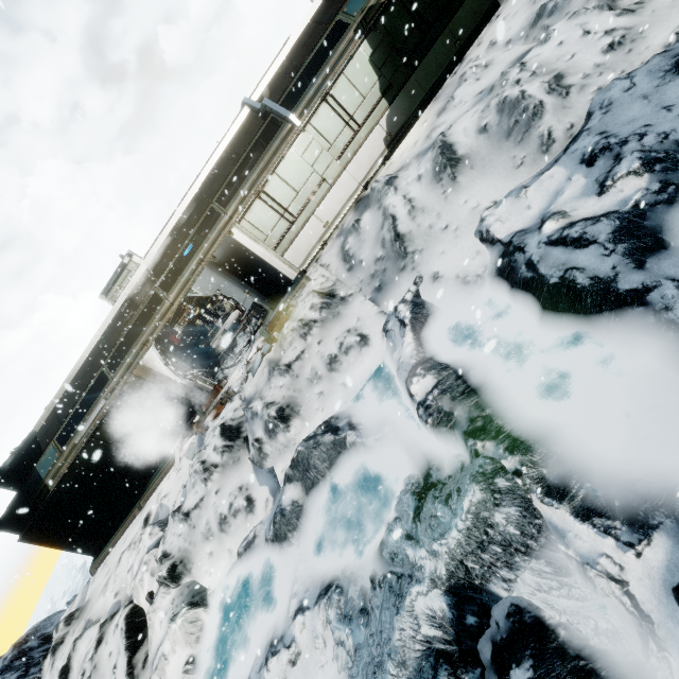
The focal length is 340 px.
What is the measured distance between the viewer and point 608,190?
511 cm

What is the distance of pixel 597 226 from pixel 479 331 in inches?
91.9

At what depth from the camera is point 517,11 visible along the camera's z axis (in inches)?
395

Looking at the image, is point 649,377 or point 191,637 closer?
point 649,377

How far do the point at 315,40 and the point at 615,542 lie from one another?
15369 mm

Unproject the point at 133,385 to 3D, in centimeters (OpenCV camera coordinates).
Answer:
(-739, 165, 1216)

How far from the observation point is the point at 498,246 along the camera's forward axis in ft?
21.7

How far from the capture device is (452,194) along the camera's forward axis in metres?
8.12

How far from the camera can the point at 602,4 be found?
694cm

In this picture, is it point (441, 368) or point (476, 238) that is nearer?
point (441, 368)

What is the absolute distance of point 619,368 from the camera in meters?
4.20

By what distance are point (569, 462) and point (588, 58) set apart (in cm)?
791

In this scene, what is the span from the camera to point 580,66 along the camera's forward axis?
6816 mm

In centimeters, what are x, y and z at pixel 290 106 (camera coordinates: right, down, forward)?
(-236, -1116, 1627)

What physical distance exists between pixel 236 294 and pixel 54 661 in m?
13.0

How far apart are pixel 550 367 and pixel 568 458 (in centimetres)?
142

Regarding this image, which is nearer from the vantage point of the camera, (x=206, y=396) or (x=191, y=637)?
(x=191, y=637)

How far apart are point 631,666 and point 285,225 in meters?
11.8

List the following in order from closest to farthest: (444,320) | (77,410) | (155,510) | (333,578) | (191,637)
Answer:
(333,578) < (444,320) < (191,637) < (155,510) < (77,410)

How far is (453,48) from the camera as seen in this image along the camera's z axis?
36.6ft

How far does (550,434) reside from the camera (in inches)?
169

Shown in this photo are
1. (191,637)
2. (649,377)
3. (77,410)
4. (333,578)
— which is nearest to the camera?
(649,377)

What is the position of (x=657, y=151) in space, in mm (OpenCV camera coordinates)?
(4537, -2689, 4848)
